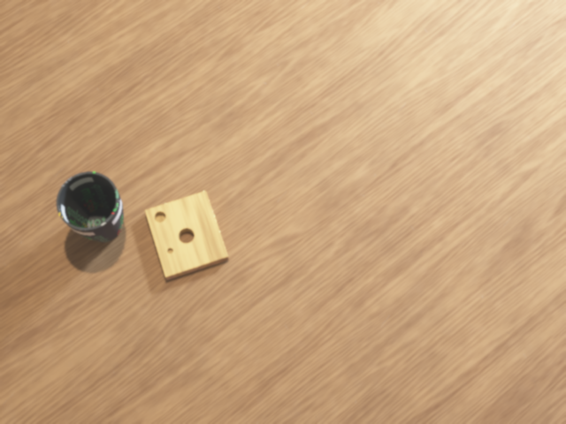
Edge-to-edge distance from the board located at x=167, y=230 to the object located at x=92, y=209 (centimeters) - 2.2 centimetres
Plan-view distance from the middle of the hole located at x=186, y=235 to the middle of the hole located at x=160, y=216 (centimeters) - 3.4 centimetres
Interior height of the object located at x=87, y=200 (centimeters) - 7.5 centimetres
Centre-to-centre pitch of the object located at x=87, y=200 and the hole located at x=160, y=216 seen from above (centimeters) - 5.8 centimetres
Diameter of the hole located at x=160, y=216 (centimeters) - 1.2 centimetres
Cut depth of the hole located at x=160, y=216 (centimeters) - 0.8 centimetres
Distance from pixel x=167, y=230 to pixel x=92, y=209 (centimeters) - 8.2 centimetres
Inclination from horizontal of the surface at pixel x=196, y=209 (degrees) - 0 deg
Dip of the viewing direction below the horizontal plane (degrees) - 72 deg
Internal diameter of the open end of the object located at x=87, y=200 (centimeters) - 5.4 centimetres
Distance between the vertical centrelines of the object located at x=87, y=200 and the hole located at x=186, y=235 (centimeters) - 8.7 centimetres
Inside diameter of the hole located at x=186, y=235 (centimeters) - 1.6 centimetres
